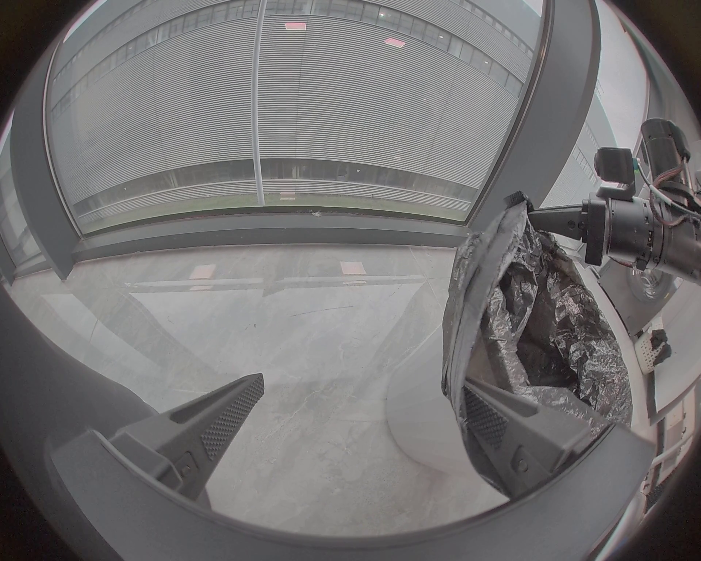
What's the distance to pixel x=319, y=194 from the camera position, in millimetres?
446 mm.
What's the distance from my viewpoint to pixel x=398, y=297, in millimetres?
387 mm.
What is the distance between the camera and pixel x=340, y=378, in millimetres?
263 mm.
Please report the distance between the lens and pixel x=473, y=200. Give it in millimetres.
516 mm.
Give the depth of pixel x=486, y=155 relative to the camera. Give it in millimetres.
410 mm.
Measure the straight-line distance from pixel x=398, y=297 to pixel x=486, y=155. Give it in millimetres.
497 mm.
Where along the depth axis is pixel x=332, y=410, counting from the camera, in millimetres?
232 mm.
Less than 93 mm from the camera: is that where pixel x=298, y=451 is?
Nope.
